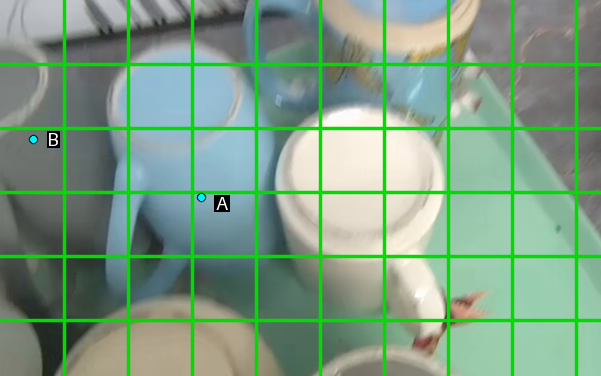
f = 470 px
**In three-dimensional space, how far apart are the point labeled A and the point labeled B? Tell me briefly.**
2.9 in or so.

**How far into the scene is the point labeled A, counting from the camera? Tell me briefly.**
Approximately 9.3 in.

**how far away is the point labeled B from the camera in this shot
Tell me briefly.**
9.2 in.

